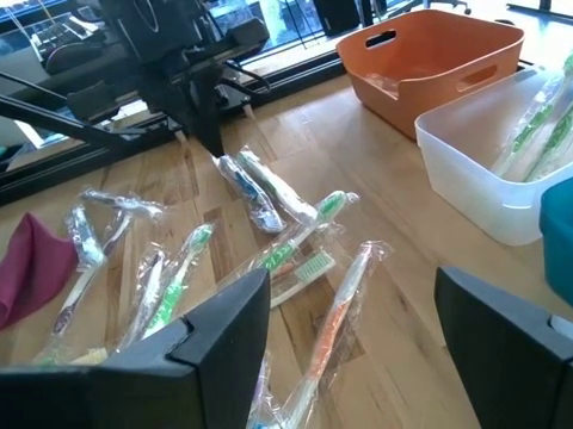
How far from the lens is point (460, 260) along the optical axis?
0.272m

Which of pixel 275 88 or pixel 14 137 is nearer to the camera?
pixel 275 88

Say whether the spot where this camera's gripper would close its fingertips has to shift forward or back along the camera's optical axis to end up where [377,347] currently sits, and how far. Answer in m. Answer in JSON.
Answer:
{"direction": "forward", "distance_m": 0.133}

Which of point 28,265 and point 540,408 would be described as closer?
point 540,408

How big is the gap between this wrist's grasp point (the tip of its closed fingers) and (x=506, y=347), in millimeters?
44

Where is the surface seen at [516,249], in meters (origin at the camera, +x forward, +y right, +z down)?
(0.263, 0.165, 0.025)

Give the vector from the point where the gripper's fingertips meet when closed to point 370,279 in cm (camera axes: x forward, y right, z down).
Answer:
(17.7, 4.3, 3.0)

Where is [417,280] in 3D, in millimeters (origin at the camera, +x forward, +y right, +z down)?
(270, 94, 48)

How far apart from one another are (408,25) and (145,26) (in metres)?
0.345

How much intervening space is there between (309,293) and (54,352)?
21.2 centimetres

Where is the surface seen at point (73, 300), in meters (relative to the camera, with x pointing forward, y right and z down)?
(0.354, -0.185, 0.076)

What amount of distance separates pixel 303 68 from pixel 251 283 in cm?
59.6

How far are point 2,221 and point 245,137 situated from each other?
13.30 inches

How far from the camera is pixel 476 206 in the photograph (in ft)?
0.911

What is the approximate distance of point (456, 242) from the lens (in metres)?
0.286

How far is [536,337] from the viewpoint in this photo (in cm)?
6.2

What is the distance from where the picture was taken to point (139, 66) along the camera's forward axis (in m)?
0.333

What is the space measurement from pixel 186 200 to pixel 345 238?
0.207m

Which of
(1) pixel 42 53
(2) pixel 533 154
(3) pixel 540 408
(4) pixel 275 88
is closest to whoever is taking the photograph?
(3) pixel 540 408

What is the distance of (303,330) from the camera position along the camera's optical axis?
0.268 m

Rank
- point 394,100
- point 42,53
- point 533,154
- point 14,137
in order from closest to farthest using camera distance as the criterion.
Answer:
point 533,154
point 394,100
point 42,53
point 14,137

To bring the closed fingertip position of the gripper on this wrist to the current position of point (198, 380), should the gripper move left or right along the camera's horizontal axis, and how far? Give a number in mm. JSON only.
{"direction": "left", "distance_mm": 34}

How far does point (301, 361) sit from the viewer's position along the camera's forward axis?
0.822 feet

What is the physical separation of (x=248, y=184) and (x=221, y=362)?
1.164 ft

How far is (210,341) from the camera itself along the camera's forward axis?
6.5 cm

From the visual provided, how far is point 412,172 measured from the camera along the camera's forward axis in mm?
368

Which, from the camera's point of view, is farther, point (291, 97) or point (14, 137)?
point (14, 137)
